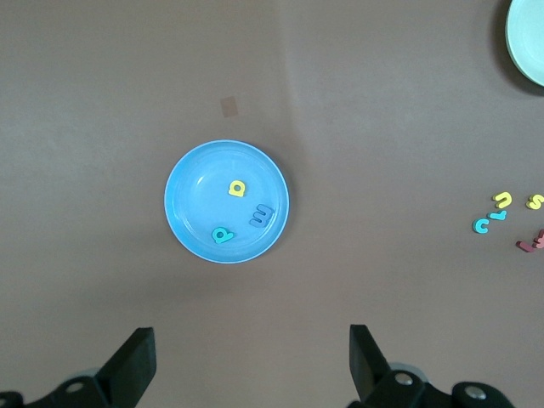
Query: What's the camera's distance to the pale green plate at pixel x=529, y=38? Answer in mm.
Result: I'd estimate 496 mm.
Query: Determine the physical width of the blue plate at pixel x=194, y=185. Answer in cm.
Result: About 19.9 cm.
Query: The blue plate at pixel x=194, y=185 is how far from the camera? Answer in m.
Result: Depth: 0.536 m.
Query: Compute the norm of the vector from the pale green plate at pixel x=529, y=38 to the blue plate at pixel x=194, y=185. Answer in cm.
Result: They're about 56.2 cm apart.
